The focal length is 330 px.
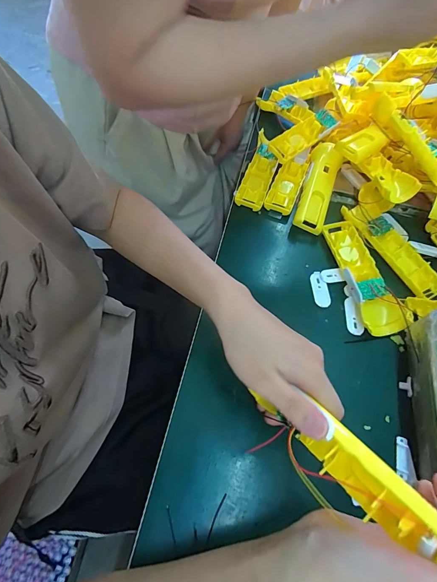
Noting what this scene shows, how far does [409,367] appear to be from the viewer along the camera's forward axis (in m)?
0.379

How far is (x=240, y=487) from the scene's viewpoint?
32.6 cm

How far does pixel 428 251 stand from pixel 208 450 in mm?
380

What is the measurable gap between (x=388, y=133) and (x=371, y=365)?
0.346 m

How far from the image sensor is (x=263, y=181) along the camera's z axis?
1.649ft

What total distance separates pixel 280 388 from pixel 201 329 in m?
0.163

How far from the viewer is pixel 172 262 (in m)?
0.327

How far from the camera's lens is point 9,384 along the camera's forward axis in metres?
0.254

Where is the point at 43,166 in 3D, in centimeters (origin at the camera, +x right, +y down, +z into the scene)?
(-14.7, -10.6, 26.3)

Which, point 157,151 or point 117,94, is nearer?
point 117,94

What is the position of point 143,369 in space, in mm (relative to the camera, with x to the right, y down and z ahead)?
(-109, 111, 478)

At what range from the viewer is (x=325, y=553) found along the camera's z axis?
215 millimetres

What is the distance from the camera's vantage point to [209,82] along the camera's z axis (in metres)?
0.283

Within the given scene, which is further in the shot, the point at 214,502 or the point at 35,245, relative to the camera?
the point at 214,502

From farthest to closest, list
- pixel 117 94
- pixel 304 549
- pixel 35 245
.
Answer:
1. pixel 117 94
2. pixel 35 245
3. pixel 304 549

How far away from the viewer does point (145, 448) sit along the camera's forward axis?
16.87 inches

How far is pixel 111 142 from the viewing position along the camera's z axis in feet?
1.589

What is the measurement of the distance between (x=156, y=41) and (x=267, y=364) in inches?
11.15

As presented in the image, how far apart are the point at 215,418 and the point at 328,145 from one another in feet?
1.405

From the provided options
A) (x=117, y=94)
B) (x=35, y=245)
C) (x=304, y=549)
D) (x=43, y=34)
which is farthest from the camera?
(x=43, y=34)

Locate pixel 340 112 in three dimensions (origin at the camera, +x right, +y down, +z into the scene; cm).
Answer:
(20.4, -30.0, 52.8)

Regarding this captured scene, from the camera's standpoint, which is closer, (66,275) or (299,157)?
(66,275)

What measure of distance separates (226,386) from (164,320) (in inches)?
6.19
